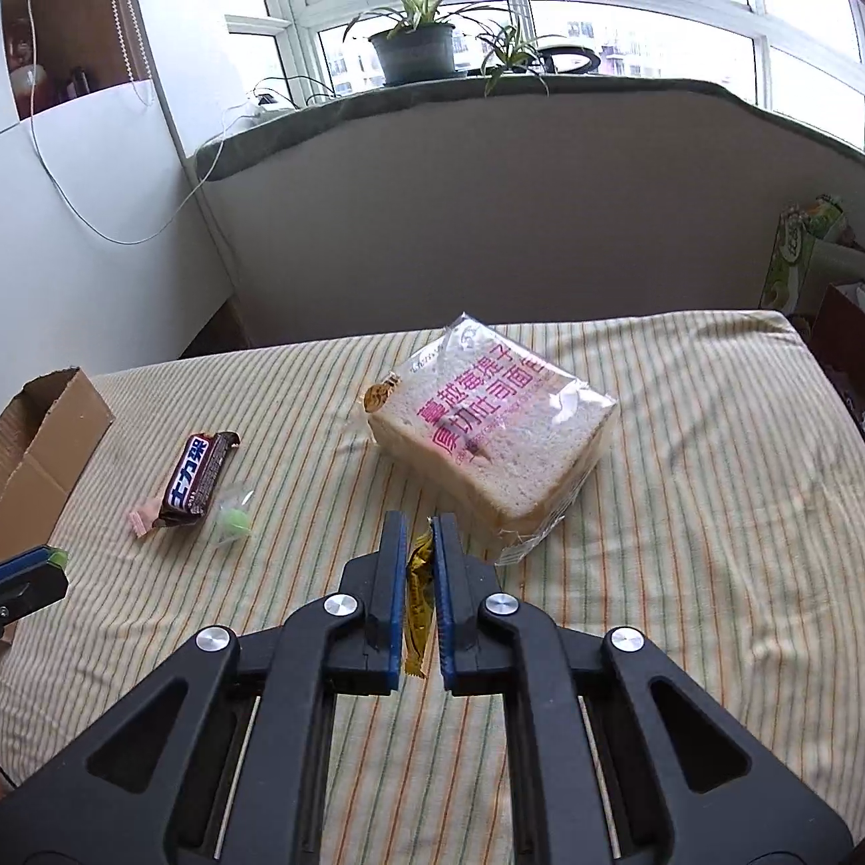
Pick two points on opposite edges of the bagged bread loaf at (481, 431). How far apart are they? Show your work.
Actual size: about 8.3 cm
Edge pixels: (436, 485), (544, 359)
Apparent size = sqrt((544 - 436)^2 + (485 - 359)^2) = 166 px
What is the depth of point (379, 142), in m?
0.528
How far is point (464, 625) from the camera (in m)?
0.073
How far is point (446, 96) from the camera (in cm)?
46.0
